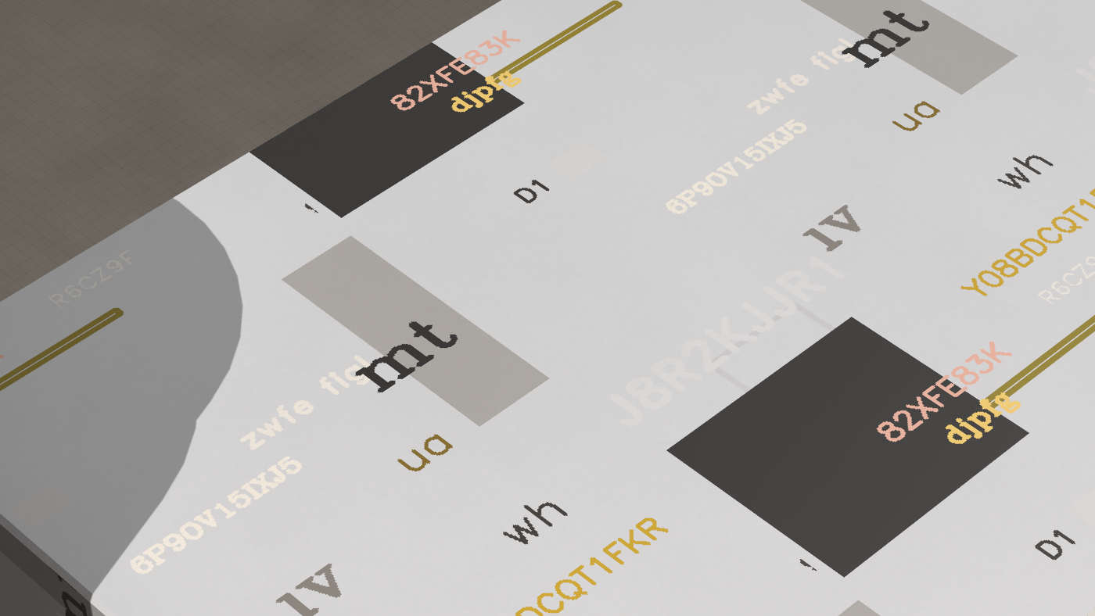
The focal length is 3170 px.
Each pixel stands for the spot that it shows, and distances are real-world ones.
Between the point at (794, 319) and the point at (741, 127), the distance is 4 cm.
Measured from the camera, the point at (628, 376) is 45 cm away.
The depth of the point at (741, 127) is 48 cm.
